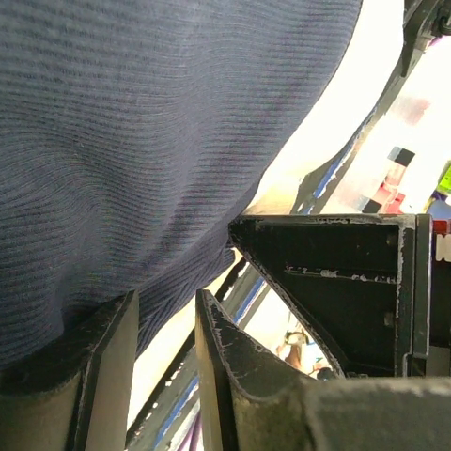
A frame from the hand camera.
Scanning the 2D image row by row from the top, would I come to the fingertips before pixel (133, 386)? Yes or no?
yes
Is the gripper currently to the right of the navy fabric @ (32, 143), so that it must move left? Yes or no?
yes
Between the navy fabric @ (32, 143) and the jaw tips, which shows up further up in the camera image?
the navy fabric @ (32, 143)
